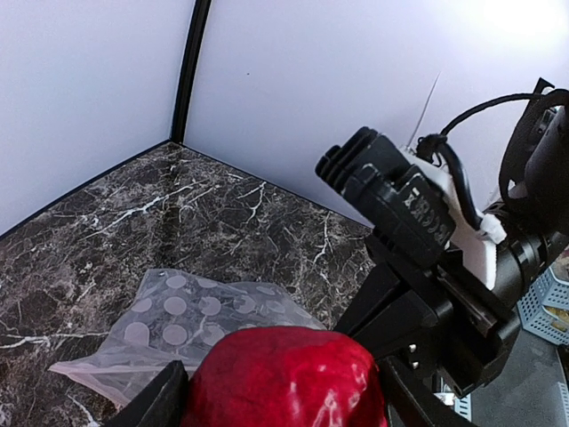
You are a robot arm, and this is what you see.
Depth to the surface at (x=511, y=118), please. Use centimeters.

53.9cm

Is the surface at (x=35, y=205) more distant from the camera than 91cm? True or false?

false

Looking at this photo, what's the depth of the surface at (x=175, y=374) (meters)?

0.080m

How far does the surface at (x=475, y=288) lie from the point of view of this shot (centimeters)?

11.4cm

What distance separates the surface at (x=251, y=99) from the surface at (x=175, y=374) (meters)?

0.751m

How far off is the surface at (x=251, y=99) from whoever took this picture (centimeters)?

74.6cm

